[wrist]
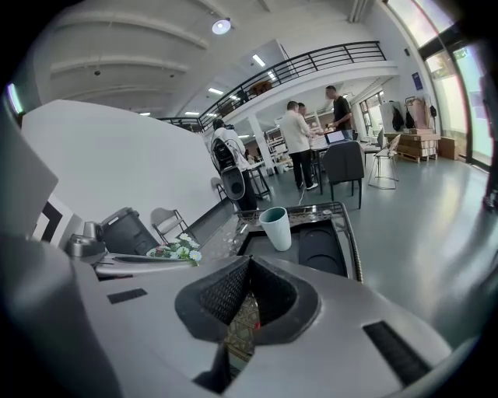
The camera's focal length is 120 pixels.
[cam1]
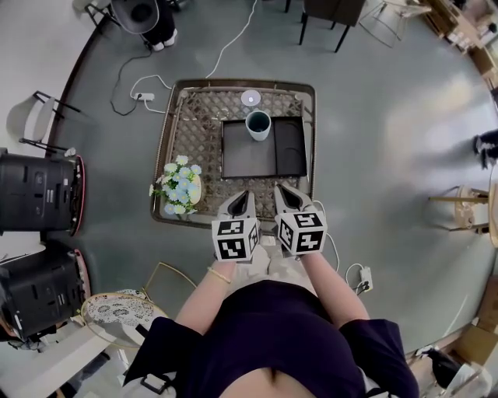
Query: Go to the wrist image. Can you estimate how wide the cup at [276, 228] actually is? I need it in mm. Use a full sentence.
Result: The breadth of the cup at [276, 228] is about 67 mm.
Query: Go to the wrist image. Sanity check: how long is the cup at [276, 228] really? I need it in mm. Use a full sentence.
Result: At its longest, the cup at [276, 228] measures roughly 133 mm.
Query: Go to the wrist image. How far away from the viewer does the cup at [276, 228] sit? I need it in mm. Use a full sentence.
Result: The camera is separated from the cup at [276, 228] by 291 mm.
